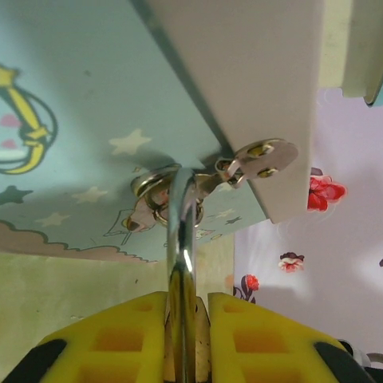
what depth is the silvery shackle at <182, 231> at
Answer:
~6.4 cm
Checking: how far is the point at <155, 274> from my camera right now?
Answer:
~25.4 cm
I need to know: is the point at <34, 264> over 20 cm from the camera?
Answer:
no
